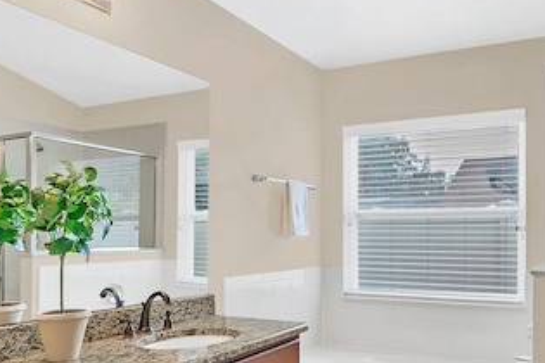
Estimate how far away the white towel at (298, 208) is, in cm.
328.3
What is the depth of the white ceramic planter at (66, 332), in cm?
170.1
